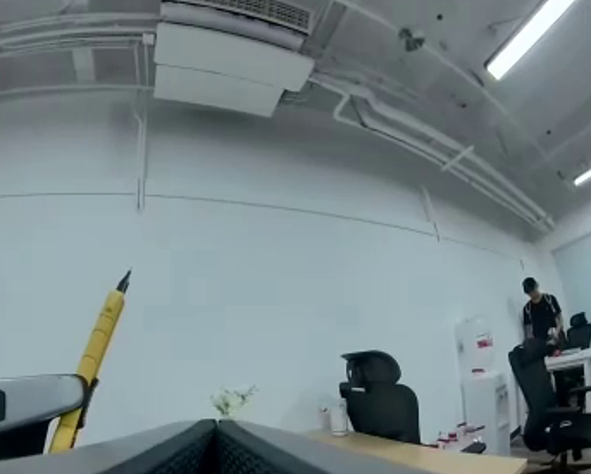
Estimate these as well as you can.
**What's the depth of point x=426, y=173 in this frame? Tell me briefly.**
3.11 m or so.

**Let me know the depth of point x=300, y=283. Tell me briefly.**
The depth is 1.57 m.

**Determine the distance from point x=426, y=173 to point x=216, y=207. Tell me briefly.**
It's about 2.61 m.

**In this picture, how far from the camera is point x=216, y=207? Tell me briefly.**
The depth is 1.56 m.

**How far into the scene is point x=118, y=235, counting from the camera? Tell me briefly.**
Point x=118, y=235 sits about 1.20 m away.

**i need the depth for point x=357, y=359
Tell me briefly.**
Point x=357, y=359 sits about 1.12 m away.

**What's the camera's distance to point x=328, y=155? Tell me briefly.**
Looks like 2.35 m.

